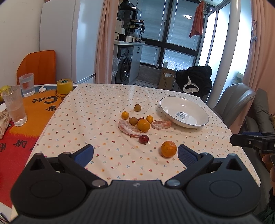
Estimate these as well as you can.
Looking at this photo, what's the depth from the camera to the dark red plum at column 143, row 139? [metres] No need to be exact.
I'd say 0.34 m.
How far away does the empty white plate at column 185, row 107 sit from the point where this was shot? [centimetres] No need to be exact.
The depth is 53 cm.
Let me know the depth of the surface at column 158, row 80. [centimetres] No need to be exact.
That's 285 cm.
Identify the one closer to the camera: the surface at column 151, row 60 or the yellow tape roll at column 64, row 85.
The yellow tape roll at column 64, row 85 is nearer the lens.
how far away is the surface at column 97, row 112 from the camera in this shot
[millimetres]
425 mm or so.
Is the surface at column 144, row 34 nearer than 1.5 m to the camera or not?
No
